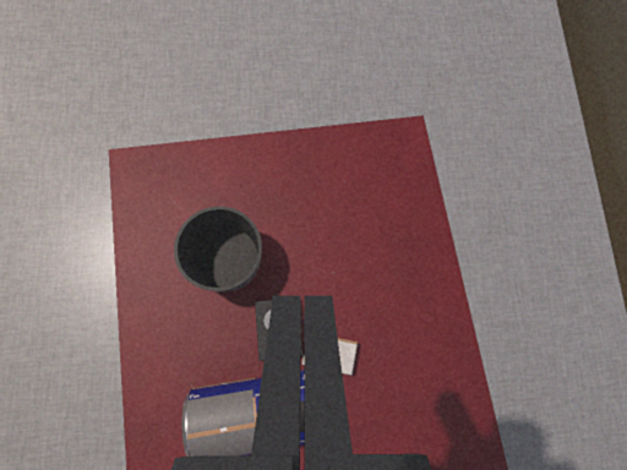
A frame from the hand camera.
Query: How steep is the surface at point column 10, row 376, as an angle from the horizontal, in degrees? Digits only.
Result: 0
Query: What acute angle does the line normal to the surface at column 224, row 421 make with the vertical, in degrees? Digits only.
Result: 9
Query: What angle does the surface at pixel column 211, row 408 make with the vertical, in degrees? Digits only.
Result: 58
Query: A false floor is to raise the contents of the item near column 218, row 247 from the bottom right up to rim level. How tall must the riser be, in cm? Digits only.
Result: 6.2
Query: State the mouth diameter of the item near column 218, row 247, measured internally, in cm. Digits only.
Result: 7.6
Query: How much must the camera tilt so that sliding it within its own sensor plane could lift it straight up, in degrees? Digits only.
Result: 77
